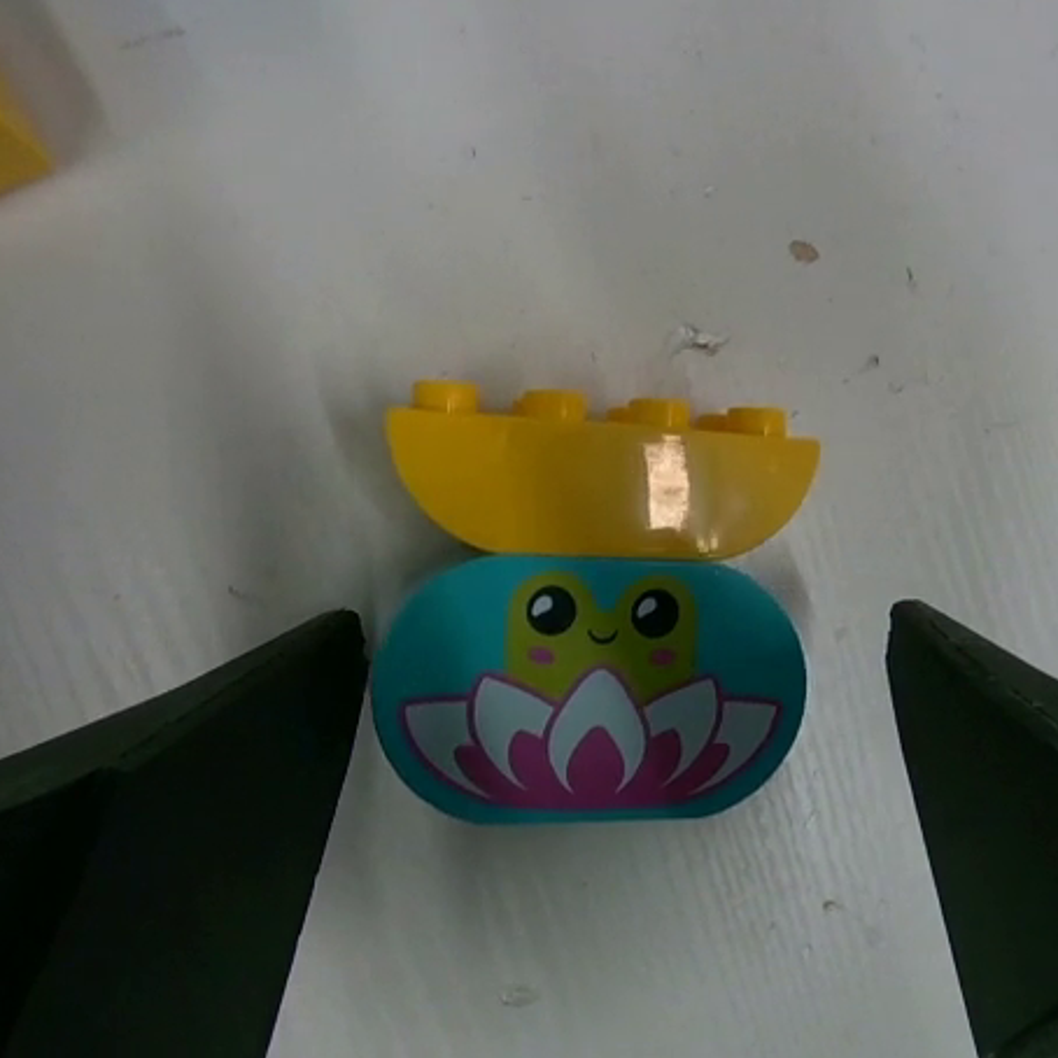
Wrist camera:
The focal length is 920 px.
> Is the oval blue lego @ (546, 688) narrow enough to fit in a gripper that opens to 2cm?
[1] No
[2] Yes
[1]
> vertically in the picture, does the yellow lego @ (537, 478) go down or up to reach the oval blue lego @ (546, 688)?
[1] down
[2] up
[1]
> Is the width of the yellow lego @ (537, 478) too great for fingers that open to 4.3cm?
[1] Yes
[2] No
[2]
